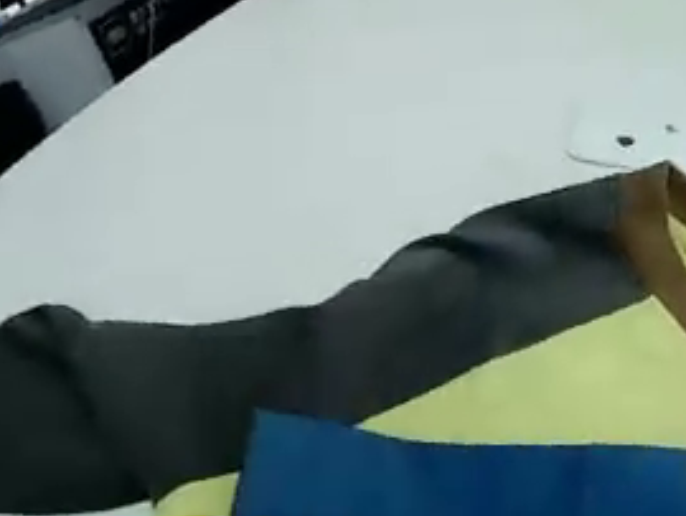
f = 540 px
the surface at 219,359 camera distance: 18 cm
which farther the surface at 471,207 or the surface at 476,324: the surface at 471,207
camera depth of the surface at 616,202: 20 cm
the surface at 232,380 distance from viewpoint: 17 cm
the surface at 31,311 camera distance: 23 cm
